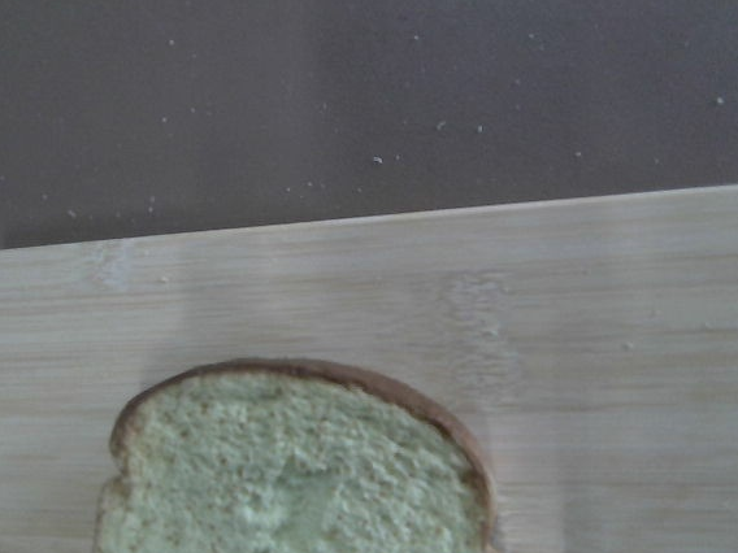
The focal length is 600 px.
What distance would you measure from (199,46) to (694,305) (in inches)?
6.69

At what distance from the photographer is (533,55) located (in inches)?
6.92

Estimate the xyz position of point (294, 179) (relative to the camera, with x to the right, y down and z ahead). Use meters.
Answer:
(-0.024, -0.031, 0.193)

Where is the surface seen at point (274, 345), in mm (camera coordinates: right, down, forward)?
(-28, 21, 178)

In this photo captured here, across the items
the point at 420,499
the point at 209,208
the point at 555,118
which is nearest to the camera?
the point at 420,499

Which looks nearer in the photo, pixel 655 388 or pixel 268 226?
pixel 655 388

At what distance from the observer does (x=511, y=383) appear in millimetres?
162

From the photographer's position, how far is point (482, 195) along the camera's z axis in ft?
0.585

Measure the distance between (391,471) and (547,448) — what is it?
0.140 ft

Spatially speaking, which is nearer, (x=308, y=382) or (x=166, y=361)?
(x=308, y=382)

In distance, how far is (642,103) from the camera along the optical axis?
0.169 m

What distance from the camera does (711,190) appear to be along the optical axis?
0.501ft

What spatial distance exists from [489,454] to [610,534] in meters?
0.036

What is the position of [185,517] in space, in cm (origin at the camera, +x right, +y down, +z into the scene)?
(-5.0, 6.5, 16.2)

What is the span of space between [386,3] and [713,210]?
0.112 meters

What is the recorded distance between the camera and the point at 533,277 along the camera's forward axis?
0.161 meters

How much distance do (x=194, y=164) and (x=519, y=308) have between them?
0.115 meters

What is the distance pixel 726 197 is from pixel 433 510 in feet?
0.356

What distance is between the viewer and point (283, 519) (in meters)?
0.159

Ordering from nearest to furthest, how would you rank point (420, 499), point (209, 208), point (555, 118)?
point (420, 499) → point (555, 118) → point (209, 208)

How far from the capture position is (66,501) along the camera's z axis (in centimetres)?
19.0

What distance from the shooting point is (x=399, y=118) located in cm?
18.5

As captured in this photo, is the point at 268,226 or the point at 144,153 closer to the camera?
the point at 268,226
